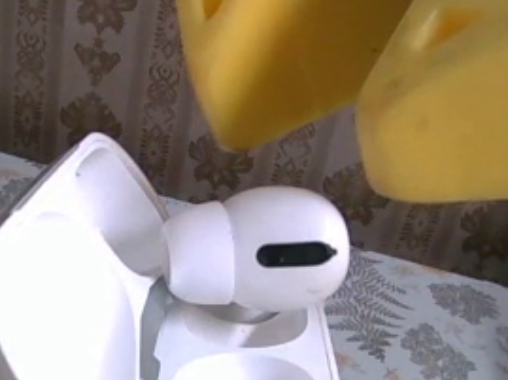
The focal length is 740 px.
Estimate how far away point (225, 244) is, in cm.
8.5
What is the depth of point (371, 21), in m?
0.120
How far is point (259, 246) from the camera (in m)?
0.085
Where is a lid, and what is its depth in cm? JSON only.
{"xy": [27, 335], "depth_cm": 5.8}
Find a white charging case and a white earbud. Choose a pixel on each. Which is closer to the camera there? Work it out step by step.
White charging case: at (65, 367), depth ≈ 6.1 cm
White earbud: at (267, 250), depth ≈ 8.5 cm
Depths: 6.1 < 8.5
Answer: white charging case
